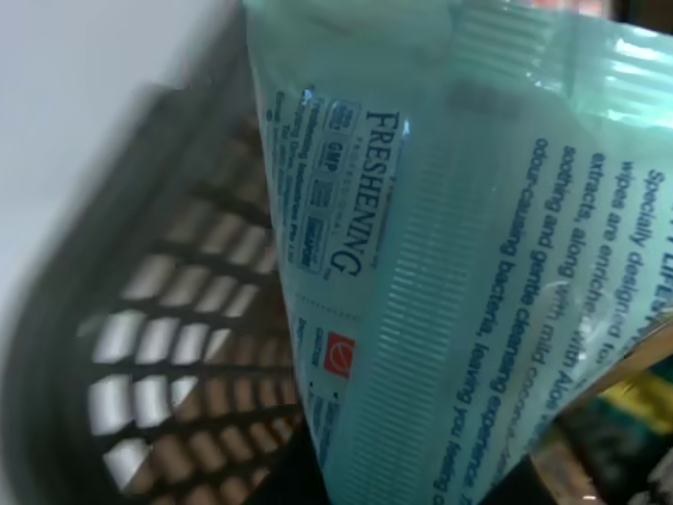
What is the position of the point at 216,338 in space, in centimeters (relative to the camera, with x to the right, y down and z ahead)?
(-7.5, 5.5, 29.2)

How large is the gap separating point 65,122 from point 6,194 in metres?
0.039

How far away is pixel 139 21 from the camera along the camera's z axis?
0.197 metres

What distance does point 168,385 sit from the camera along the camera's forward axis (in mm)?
264

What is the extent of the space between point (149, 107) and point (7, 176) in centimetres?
6.5

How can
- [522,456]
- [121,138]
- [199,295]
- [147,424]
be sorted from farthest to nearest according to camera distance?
[199,295]
[147,424]
[121,138]
[522,456]

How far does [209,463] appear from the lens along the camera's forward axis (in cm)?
25.0

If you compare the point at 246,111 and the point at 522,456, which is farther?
the point at 246,111

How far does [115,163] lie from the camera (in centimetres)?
21.2

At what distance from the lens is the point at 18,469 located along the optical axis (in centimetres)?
20.0

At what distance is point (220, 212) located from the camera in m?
0.252

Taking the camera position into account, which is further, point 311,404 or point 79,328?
point 79,328

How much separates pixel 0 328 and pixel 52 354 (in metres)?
0.026

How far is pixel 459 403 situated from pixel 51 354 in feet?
0.713

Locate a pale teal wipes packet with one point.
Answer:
[467,253]

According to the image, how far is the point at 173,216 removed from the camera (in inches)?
9.23

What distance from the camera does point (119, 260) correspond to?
0.228 m

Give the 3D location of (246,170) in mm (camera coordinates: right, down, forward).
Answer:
(-48, -44, 247)
